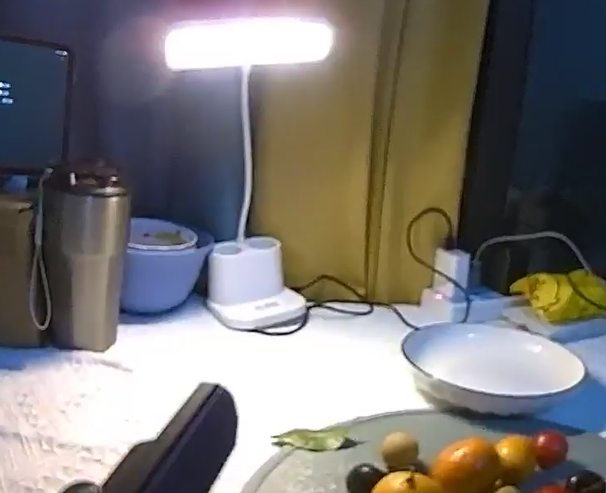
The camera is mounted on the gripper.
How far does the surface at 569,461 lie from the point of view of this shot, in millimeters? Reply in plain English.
Seen from the camera, the surface at 569,461 lies at a depth of 313 millimeters.
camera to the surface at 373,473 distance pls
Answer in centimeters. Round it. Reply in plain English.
Along the camera's viewing axis, the surface at 373,473 is 28 centimeters out.
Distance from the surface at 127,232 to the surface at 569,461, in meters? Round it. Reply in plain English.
The 3D distance between the surface at 569,461 and the surface at 127,232 comes to 0.42 meters.
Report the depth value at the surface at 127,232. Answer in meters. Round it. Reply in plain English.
Looking through the camera, the surface at 127,232 is about 0.45 meters away.
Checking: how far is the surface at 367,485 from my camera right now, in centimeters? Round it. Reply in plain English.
The surface at 367,485 is at a depth of 28 centimeters.
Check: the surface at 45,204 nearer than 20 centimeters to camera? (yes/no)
no
